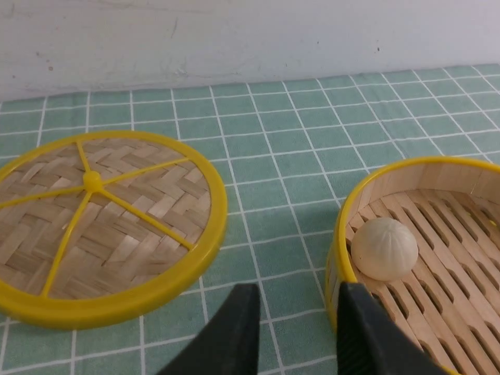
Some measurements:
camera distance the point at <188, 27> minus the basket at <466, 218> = 14.3 centimetres
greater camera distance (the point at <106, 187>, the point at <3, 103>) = The point at <3, 103>
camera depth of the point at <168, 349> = 36.4 centimetres
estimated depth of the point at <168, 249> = 40.6 centimetres
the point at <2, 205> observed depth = 43.0 centimetres
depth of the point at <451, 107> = 62.4 centimetres
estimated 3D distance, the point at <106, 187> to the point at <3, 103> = 24.0 centimetres
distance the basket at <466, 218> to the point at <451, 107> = 24.3 centimetres
